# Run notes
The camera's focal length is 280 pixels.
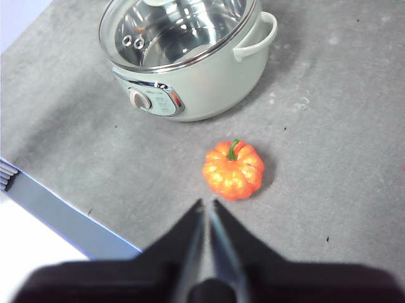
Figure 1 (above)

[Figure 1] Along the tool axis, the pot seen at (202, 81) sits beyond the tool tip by two hundred seventy-three millimetres.
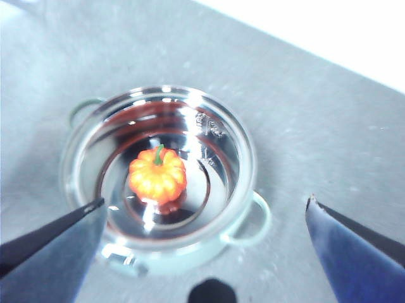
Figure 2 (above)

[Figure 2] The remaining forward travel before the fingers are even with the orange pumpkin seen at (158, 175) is two hundred twenty millimetres.
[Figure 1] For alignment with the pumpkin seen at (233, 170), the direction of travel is right.
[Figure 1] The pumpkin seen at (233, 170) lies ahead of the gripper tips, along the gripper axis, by two hundred sixteen millimetres.
